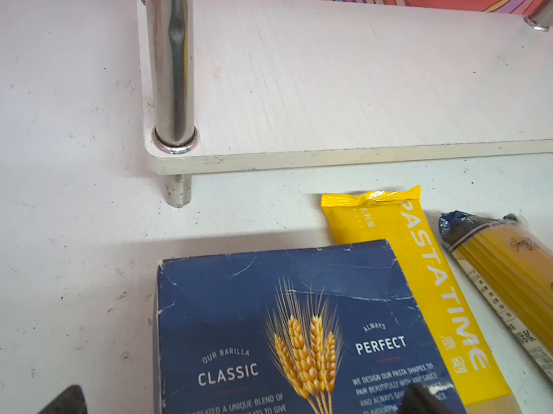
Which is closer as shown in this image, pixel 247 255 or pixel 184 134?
pixel 247 255

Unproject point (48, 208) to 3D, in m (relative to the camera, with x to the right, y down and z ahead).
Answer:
(-0.177, 0.001, 0.225)

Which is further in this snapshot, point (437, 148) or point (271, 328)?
point (437, 148)

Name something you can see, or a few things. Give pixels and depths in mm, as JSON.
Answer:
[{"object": "Barilla carton", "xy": [274, 340], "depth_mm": 151}]

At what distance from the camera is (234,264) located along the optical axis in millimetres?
166

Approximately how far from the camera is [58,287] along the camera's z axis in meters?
0.198

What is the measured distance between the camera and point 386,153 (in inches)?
10.22

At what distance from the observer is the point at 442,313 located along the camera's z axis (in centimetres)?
22.7

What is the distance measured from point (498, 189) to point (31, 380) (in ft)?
1.437

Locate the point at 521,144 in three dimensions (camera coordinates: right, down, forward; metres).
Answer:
(0.209, -0.050, 0.303)

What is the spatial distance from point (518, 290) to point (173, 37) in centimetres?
28.3

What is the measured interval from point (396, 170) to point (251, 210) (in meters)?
0.163

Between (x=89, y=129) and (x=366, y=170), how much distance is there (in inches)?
10.54

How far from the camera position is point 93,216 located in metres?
0.231

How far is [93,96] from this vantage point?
0.969 ft

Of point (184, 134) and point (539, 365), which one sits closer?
point (184, 134)

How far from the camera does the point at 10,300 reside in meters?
0.186

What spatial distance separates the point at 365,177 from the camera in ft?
1.068
